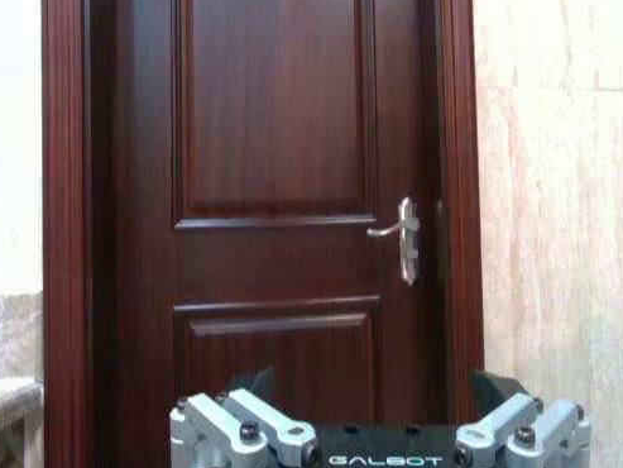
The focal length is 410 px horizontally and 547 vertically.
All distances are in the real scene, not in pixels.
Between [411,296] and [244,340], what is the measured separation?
0.396 metres

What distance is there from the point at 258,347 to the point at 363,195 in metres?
0.358

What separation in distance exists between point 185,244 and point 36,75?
14.50 inches

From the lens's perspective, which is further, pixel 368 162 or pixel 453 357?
pixel 368 162

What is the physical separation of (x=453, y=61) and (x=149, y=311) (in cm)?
78.4

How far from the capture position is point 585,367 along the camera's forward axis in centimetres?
86.6

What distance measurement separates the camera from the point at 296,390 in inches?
37.27

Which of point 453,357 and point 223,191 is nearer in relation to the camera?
point 453,357

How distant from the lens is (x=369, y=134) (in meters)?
0.977

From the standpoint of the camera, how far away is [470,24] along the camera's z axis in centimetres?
87.9

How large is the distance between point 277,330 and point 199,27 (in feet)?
1.798

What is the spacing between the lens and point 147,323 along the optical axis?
93.6 cm

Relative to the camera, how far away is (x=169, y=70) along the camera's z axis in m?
0.961

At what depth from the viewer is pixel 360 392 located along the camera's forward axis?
0.953 meters

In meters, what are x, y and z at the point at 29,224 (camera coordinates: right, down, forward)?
(-0.543, -0.013, 0.851)

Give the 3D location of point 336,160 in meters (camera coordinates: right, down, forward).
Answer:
(0.063, -0.131, 0.973)

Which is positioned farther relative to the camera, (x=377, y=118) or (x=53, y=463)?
(x=377, y=118)

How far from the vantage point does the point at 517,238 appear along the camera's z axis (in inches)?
34.62

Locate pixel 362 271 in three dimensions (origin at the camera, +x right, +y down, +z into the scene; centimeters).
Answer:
(12.2, 6.6, 96.4)

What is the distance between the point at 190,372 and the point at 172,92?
1.542ft

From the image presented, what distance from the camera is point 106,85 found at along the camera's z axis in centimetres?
90.5
